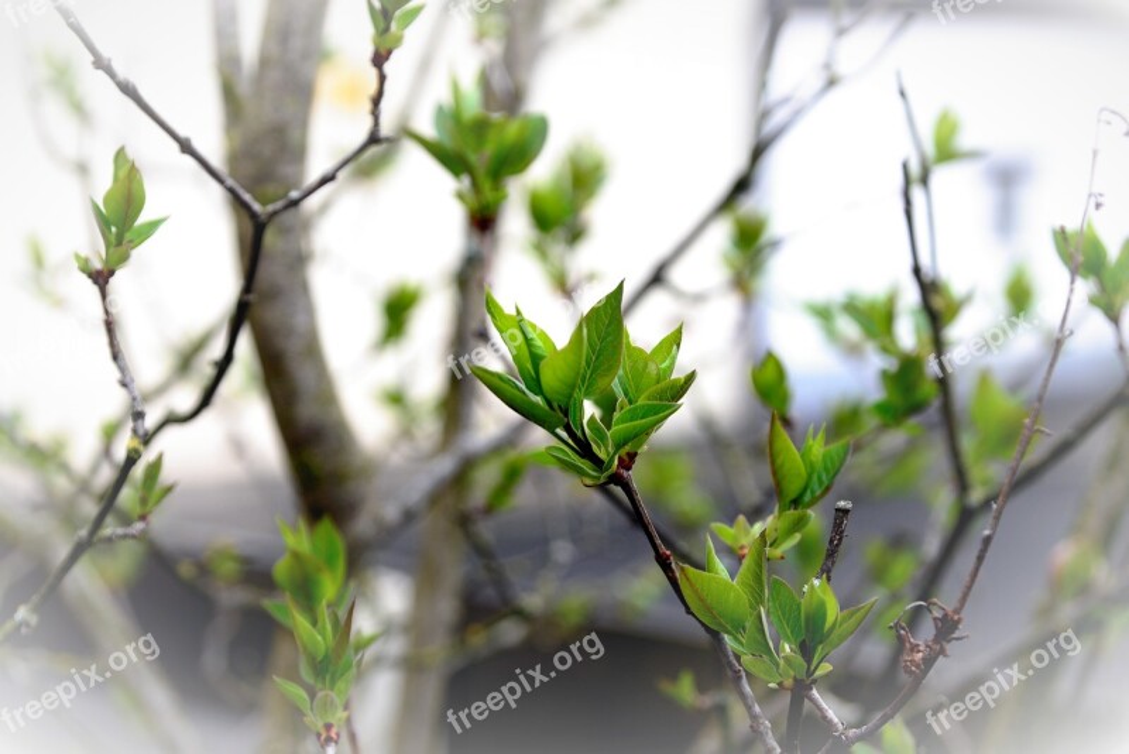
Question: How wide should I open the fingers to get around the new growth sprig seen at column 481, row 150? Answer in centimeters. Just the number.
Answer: 4.4

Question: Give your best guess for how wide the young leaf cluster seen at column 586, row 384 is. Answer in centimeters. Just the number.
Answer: 5.1

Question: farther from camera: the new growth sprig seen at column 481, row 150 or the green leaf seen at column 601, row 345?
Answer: new growth sprig

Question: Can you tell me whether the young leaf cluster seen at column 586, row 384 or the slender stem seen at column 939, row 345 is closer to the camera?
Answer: young leaf cluster

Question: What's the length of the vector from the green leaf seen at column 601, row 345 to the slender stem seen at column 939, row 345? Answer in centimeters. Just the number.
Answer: 20.0

